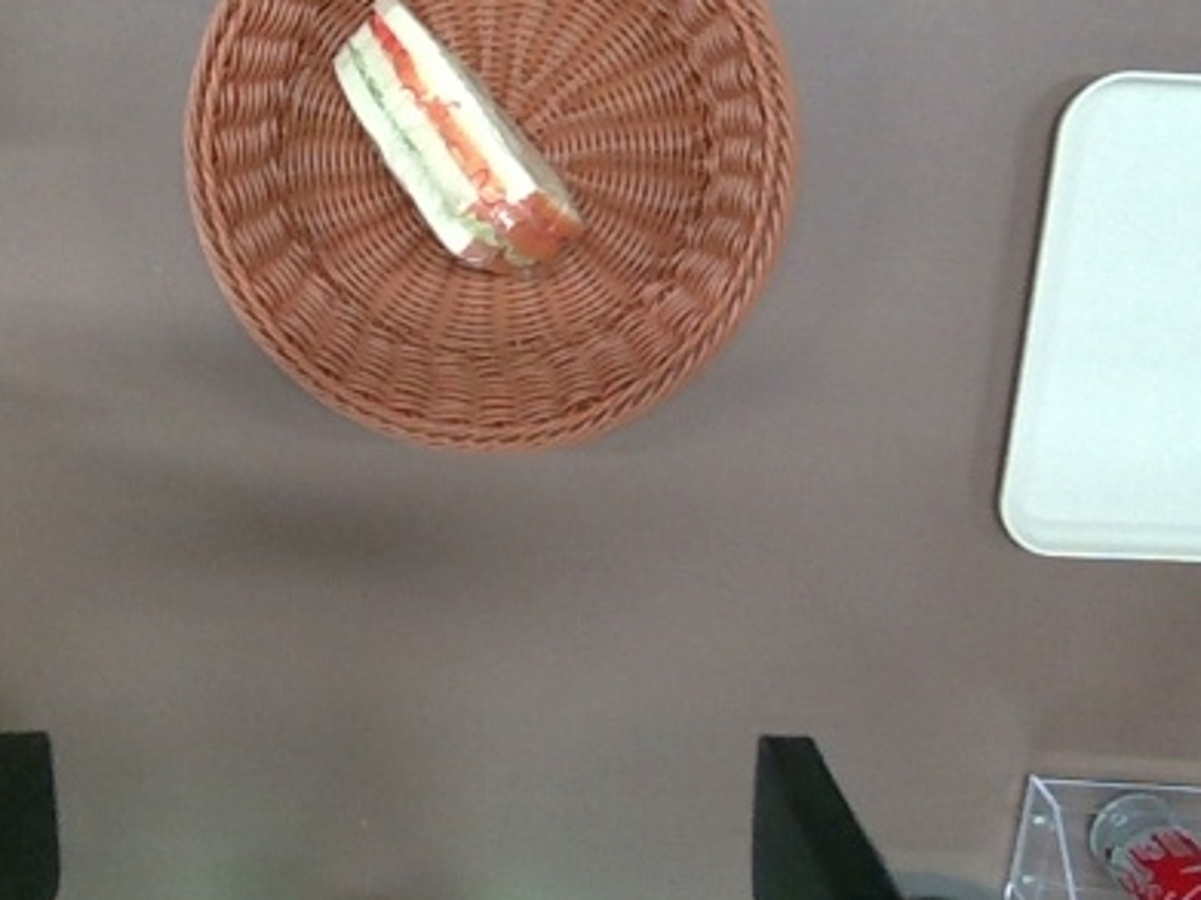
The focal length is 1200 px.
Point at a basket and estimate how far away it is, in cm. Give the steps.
Pixel: (665, 204)
Opposite edges: (188, 141), (794, 141)
Apparent size = 794 − 188 = 606 px
True size ≈ 29.0 cm
Distance from the camera = focal length × true size ÷ apparent size = 1200 × 29.0 ÷ 606 = 57.4 cm
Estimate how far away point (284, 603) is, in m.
0.692
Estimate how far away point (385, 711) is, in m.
0.709
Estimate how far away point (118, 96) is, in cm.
62.1
